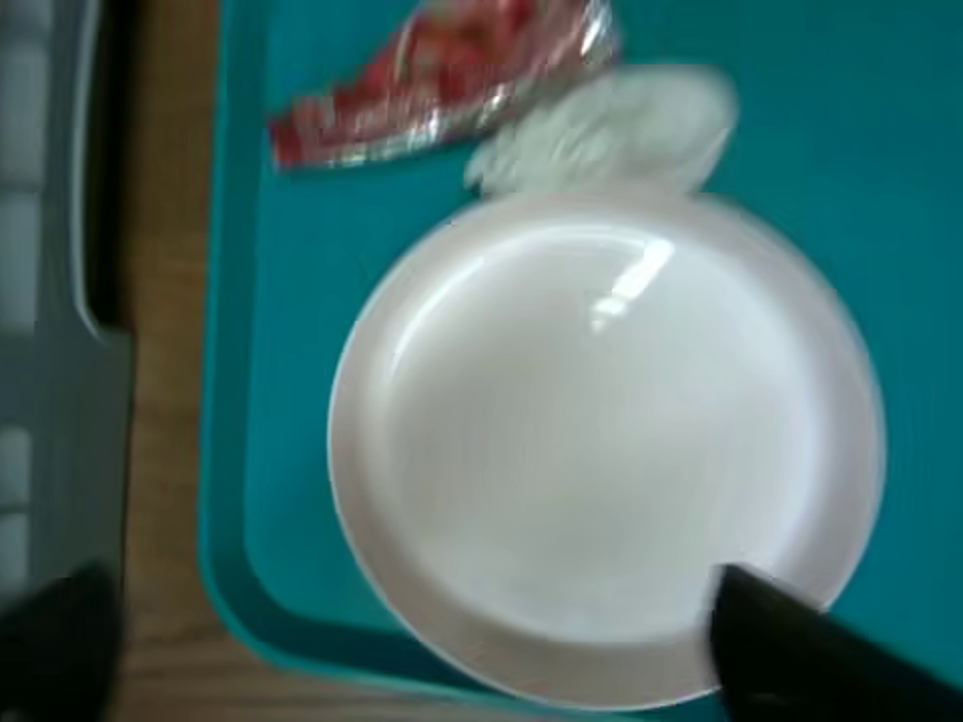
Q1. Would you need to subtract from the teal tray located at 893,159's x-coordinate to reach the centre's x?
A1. yes

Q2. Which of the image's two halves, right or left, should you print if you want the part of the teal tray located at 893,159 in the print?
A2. right

